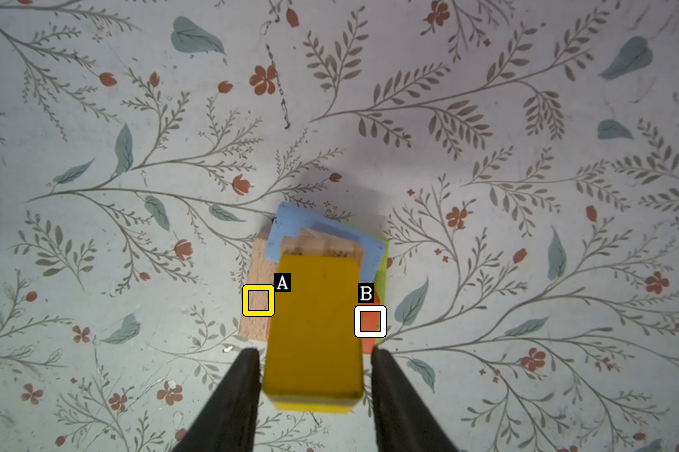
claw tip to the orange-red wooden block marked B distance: 6.8 cm
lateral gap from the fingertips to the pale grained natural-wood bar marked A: 3.2 cm left
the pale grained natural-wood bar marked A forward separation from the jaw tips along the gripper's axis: 6.7 cm
